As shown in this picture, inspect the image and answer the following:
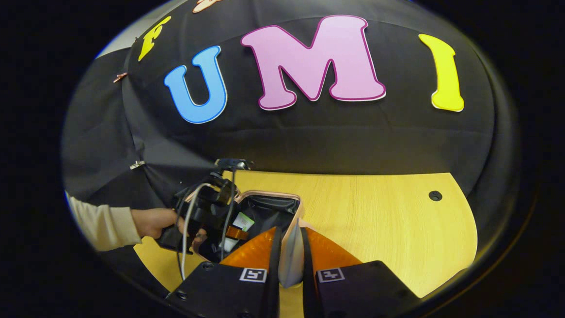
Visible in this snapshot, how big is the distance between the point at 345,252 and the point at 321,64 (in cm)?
42.6

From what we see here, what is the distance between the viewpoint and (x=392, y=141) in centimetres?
39.3

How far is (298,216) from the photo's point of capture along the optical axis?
383mm

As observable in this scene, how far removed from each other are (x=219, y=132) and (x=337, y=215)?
21.20 inches

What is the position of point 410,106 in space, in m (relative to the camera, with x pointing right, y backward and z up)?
(0.362, -0.301, 0.172)

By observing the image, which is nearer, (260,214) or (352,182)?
(260,214)

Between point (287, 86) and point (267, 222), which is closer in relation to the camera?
point (287, 86)

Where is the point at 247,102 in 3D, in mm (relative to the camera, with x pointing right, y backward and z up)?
(-112, -451, 202)

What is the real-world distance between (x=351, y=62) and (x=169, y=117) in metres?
0.779

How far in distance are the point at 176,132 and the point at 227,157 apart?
32.8 centimetres

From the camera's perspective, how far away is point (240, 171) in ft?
2.656

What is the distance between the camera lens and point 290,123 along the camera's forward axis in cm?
46.7

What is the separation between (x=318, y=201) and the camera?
48.9 cm

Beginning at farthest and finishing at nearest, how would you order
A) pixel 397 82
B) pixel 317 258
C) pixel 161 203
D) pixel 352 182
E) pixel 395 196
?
pixel 161 203, pixel 352 182, pixel 395 196, pixel 397 82, pixel 317 258

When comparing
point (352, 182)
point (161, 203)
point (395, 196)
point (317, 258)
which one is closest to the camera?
point (317, 258)

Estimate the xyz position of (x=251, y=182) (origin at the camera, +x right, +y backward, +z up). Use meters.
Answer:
(-0.142, -0.686, -0.123)

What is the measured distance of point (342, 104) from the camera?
376 mm

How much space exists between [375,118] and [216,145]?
2.031 feet

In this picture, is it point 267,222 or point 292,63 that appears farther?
point 267,222

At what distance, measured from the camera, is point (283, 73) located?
364 mm

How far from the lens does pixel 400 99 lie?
0.303m

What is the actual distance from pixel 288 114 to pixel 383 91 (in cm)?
28.8

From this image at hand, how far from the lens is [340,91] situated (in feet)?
1.157
